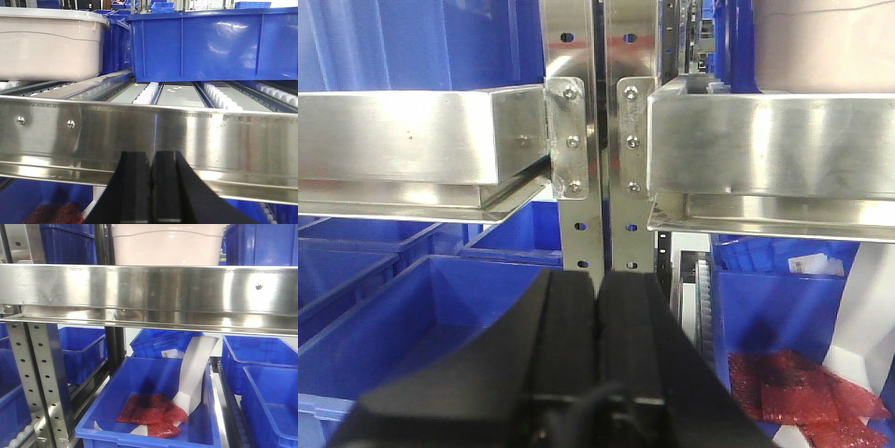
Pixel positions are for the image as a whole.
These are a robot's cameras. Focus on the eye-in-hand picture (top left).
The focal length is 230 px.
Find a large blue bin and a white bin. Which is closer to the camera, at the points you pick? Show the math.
Large blue bin: pixel (214, 42), depth: about 56.6 cm
White bin: pixel (46, 44), depth: about 49.5 cm
Depths: 49.5 < 56.6
Answer: white bin
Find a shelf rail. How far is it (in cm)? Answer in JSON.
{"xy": [195, 135], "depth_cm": 22.9}
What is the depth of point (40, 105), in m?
0.237
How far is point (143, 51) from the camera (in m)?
0.582
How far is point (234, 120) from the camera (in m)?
0.224
